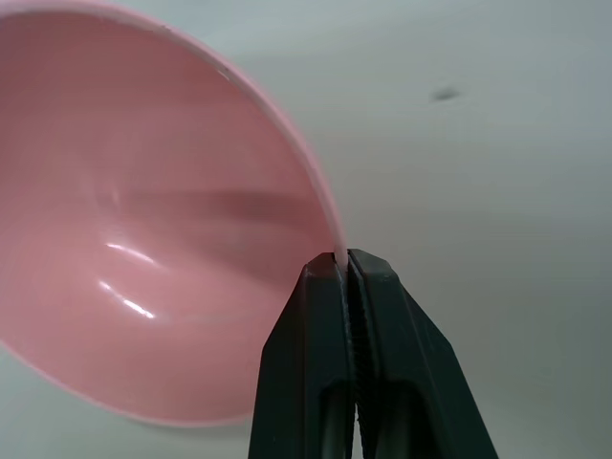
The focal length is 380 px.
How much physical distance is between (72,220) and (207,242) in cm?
5.3

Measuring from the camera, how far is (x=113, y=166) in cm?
13.2

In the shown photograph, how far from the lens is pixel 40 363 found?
0.455ft

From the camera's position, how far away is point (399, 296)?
0.234 feet

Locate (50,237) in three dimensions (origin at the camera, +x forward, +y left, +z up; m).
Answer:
(0.140, 0.096, -0.002)

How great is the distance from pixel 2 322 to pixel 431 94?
21.1 centimetres

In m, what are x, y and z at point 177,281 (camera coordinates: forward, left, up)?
(0.146, 0.050, -0.020)

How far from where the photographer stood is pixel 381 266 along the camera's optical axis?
0.264 ft

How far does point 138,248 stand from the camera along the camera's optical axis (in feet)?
0.478

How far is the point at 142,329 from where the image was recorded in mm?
145

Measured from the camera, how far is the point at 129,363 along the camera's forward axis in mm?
141

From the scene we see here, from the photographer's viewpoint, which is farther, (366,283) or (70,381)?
(70,381)

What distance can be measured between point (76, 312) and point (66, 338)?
0.033ft

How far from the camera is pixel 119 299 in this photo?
148 millimetres

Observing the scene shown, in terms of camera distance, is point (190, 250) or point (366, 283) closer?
point (366, 283)

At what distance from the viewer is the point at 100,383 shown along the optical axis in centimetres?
13.9

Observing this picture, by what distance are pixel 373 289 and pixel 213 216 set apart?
0.252 ft

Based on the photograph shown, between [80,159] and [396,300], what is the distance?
11.8cm

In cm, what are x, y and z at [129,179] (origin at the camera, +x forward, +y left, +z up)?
(13.5, 6.3, 1.9)

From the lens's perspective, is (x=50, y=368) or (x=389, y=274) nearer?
(x=389, y=274)
